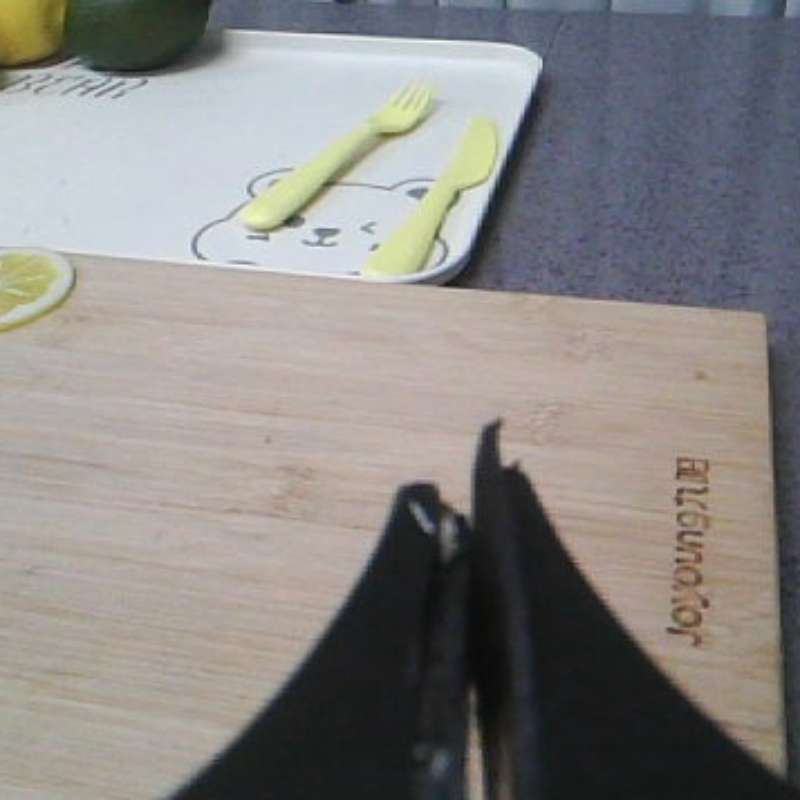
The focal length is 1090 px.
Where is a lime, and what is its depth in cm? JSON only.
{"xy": [135, 12], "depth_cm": 63.1}
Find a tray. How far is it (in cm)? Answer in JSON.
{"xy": [66, 157], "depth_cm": 56.8}
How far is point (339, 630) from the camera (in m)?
0.084
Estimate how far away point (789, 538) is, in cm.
33.2
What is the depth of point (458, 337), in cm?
40.0
